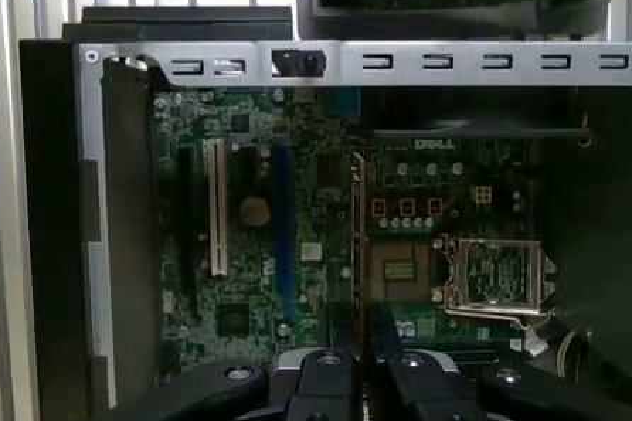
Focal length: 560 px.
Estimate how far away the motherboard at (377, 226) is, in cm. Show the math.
Real size ≈ 24.5 cm
Opposite edges: (160, 233), (533, 222)
Apparent size = √((533 − 160)² + (233 − 222)²) = 373 px
Depth = focal length × real size ÷ apparent size = 560 × 24.5 ÷ 373 = 36.8 cm
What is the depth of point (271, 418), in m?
0.109
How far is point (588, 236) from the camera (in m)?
0.311
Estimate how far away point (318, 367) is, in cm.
11.9
